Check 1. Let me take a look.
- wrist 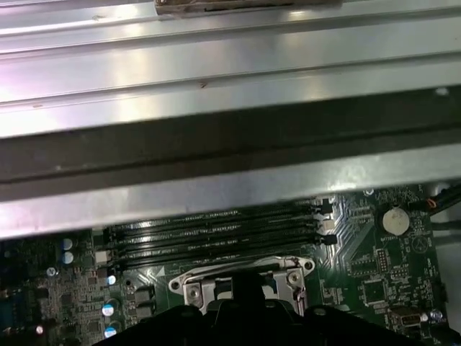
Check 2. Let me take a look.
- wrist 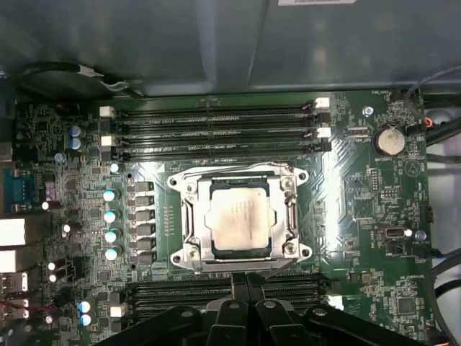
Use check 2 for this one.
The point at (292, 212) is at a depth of 8.0 inches.
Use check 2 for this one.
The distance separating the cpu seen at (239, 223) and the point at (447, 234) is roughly 6.7 inches.
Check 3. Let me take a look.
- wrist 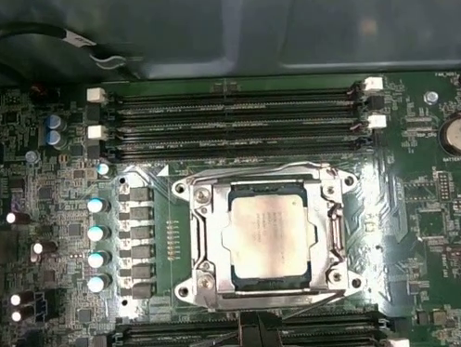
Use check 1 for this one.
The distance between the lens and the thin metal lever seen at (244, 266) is 7.8 inches.
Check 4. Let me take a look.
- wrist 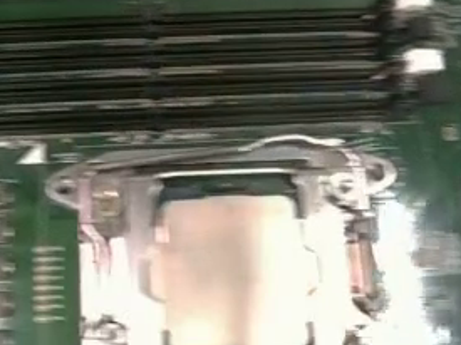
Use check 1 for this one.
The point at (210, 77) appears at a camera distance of 9.0 inches.
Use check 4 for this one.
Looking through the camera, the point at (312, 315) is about 7.4 inches away.
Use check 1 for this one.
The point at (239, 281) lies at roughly 5.4 inches from the camera.
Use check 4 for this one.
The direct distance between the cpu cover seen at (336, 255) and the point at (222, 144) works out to 1.8 inches.
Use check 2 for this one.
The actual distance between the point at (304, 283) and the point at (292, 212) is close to 2.0 inches.
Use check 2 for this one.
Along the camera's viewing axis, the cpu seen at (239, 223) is 7.9 inches out.
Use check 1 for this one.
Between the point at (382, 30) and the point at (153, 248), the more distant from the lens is the point at (382, 30).
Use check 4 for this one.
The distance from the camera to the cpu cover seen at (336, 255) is 7.6 inches.
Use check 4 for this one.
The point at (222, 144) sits 7.9 inches from the camera.
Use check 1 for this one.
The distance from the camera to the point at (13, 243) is 7.6 inches.
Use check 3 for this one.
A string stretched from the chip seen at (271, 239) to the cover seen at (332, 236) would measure 1.3 inches.
